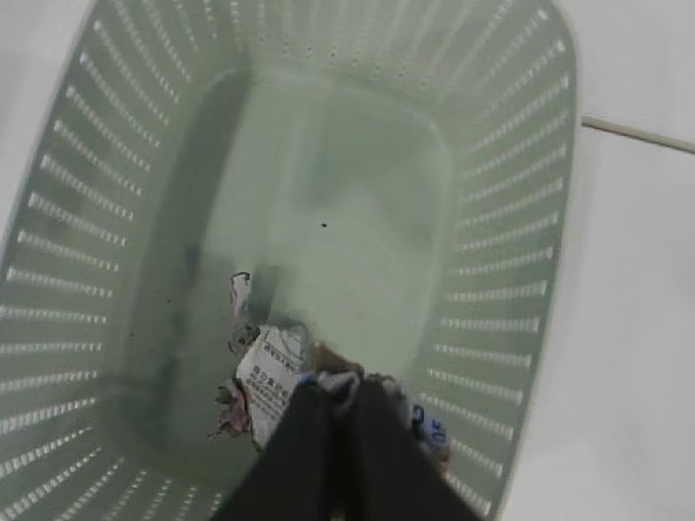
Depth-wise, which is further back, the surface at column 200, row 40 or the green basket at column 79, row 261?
The surface at column 200, row 40 is deeper.

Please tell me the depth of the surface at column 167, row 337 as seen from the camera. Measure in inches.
I'd say 10.9 in.

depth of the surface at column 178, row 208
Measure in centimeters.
Roughly 28.5 cm from the viewpoint.

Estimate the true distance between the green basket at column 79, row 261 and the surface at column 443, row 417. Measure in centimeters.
Estimated: 14.3 cm.

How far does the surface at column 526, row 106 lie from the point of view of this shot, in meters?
Depth: 0.244 m.

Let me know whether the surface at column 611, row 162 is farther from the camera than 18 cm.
yes

